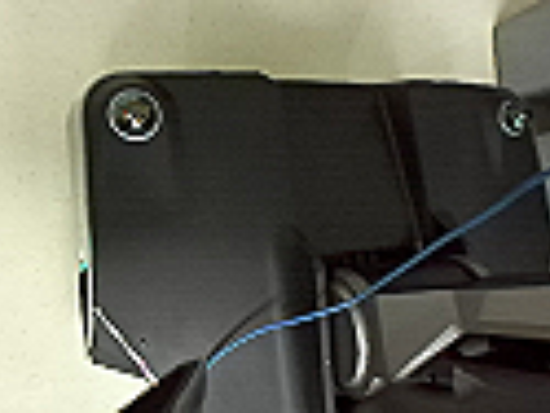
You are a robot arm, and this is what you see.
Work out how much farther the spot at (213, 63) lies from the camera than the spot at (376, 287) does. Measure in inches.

About 13.7 inches

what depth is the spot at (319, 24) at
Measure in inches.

About 32.3 inches

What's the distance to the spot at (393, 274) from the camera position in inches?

About 15.4 inches

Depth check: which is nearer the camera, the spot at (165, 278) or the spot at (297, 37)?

The spot at (165, 278)

